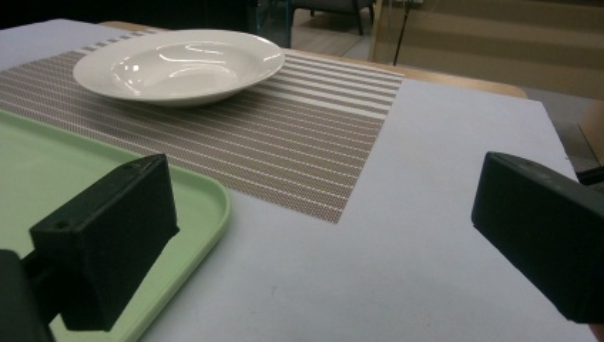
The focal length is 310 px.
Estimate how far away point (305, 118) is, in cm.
30.8
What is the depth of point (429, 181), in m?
0.236
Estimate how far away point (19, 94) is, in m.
0.329
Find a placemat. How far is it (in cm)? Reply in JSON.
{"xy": [279, 140], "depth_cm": 27.5}
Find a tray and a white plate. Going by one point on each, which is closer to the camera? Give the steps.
Tray: at (56, 160), depth ≈ 23.7 cm
White plate: at (185, 67), depth ≈ 38.4 cm
Comparison: 23.7 < 38.4
Answer: tray
